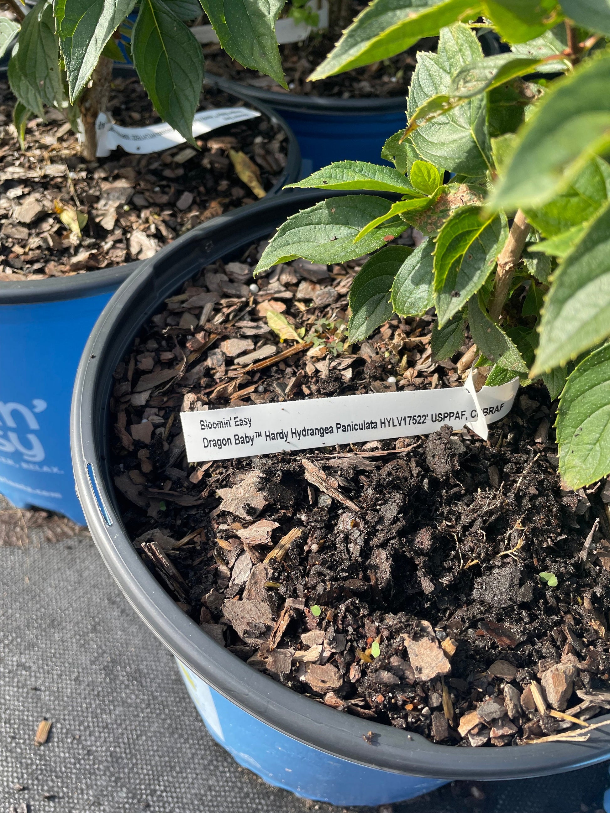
What's the distance from my viewpoint to the wood chip @ (326, 484)? A rough figure will do.
Answer: approx. 0.39 m
What's the distance from my viewpoint to point (208, 182)? A rough figure will do.
Answer: approx. 0.52 m
What's the distance from my viewpoint to point (496, 583)? A rough figure will do.
Answer: approx. 0.37 m
What's the distance from my viewpoint to point (482, 529)? A rough figure will do.
Answer: approx. 0.38 m
What's the distance from my viewpoint to point (473, 501)? A rough figure will do.
Answer: approx. 0.38 m
